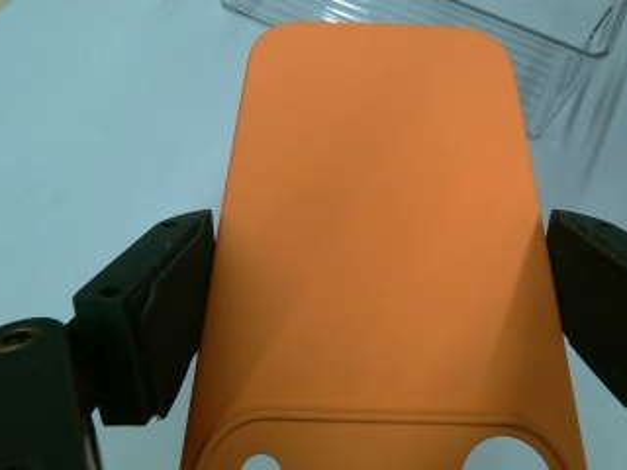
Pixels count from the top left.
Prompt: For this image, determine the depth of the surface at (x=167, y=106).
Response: About 11.4 in.

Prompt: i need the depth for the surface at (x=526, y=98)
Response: 11.0 in or so.

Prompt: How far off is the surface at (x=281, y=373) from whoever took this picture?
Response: That's 3.1 in.

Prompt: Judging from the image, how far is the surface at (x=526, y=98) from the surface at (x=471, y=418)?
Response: I get 10.6 in.

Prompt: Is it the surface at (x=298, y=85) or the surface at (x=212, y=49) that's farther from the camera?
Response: The surface at (x=212, y=49), I'd say.

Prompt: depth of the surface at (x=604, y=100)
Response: It's 10.9 in away.

